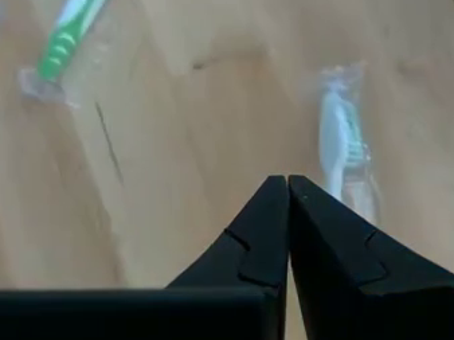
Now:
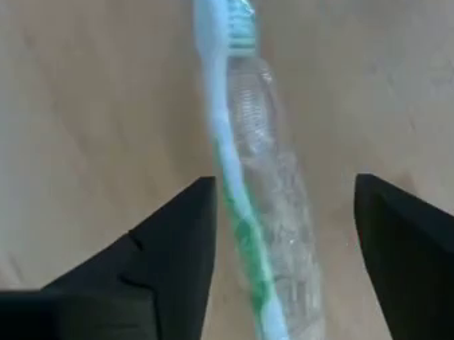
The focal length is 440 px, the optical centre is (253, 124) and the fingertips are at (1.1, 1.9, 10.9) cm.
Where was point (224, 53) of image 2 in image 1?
[342, 165]
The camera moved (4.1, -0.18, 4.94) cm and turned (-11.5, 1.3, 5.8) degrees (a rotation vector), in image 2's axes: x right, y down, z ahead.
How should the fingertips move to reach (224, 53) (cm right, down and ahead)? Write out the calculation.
In image 1: (342, 165)
Lens distortion: small
Without the rotation = (342, 165) rotated by (11.5, -1.3, -5.8) degrees = (331, 68)
Disparity in x = 331 - 224 = 107 px
Pixels from centre = 331 - 253 = 78 px
Depth = (focal length * move right - pixels from centre * move ahead) / disparity = (440 * 4.1 - 78 * 4.94) / 107 = (1804 - 385.32) / 107 = 1418.68 / 107 = 13.3 cm
Right of the camera = (x - centre x) * depth / focal length = (224 - 253) * 13.3 / 440 = -0.9 cm
Down from the camera = (y - centre y) * depth / focal length = (53 - 124) * 13.3 / 440 = -2.1 cm
Offset = (right, down, depth) - fingertips = (-0.9, -2.1, 13.3) - (1.1, 1.9, 10.9) = (-2.0, -4.0, 2.4) cm
Between the fingers? no
